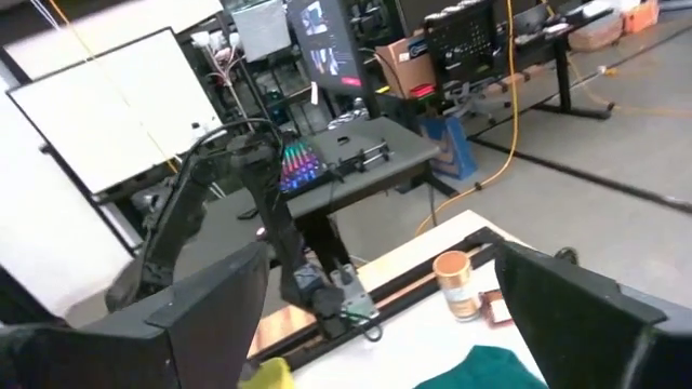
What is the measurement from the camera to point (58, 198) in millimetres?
2922

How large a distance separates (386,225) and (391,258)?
174.3 cm

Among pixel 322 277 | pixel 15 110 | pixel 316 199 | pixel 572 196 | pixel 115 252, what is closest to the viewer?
pixel 322 277

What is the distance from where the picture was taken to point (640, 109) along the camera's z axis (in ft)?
8.690

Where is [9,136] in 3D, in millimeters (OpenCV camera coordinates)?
(-2692, -456, 2712)

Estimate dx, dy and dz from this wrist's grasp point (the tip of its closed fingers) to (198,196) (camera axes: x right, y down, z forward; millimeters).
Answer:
(-222, -17, 364)

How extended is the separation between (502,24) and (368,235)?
166.0cm

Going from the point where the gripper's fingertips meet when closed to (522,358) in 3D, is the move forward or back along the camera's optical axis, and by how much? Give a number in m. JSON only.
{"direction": "forward", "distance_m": 0.408}

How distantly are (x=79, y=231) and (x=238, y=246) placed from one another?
9.373 ft

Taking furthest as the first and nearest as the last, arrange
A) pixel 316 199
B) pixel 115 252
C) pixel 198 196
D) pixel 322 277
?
1. pixel 115 252
2. pixel 316 199
3. pixel 322 277
4. pixel 198 196

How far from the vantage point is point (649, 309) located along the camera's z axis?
6.5cm

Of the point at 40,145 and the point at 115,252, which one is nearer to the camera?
the point at 40,145

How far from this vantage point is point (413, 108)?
2499 millimetres

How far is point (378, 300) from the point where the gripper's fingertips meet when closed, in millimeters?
645

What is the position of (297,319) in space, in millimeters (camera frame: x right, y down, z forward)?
(-125, 272, 769)

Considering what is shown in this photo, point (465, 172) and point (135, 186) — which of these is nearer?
point (465, 172)

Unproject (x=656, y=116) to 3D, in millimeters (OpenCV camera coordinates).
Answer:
(2168, -568, 2499)

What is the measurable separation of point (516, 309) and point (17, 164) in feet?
12.515

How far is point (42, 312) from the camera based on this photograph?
48.6cm

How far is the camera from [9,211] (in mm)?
2766

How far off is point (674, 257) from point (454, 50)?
5.162ft

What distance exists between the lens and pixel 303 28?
3.653 feet

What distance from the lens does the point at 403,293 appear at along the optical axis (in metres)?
0.721

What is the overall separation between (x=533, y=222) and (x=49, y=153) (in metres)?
3.671

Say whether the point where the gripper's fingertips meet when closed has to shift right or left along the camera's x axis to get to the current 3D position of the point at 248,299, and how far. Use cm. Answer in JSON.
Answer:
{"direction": "left", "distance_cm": 3.8}

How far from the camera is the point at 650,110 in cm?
258.3

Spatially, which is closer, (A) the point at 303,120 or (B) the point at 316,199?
(B) the point at 316,199
